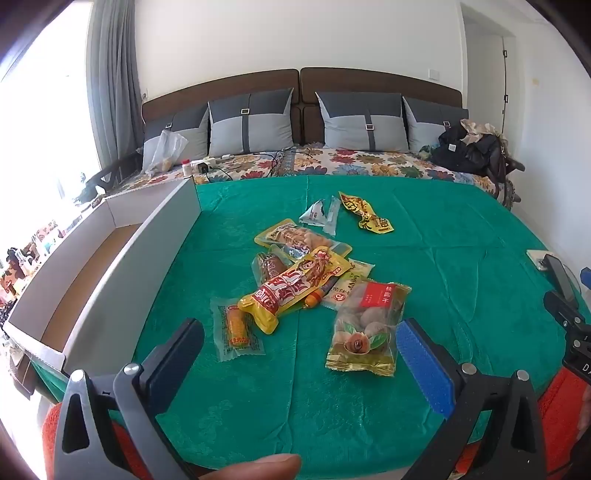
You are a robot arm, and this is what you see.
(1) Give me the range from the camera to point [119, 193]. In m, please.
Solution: about 0.478 meters
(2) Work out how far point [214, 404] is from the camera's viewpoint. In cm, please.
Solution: about 19.3 centimeters
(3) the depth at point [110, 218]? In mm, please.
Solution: about 492 millimeters
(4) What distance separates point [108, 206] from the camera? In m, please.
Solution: about 0.482 meters
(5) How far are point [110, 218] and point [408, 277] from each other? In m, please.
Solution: about 0.759 meters
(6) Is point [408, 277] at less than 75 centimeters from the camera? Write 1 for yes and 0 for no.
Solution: 1
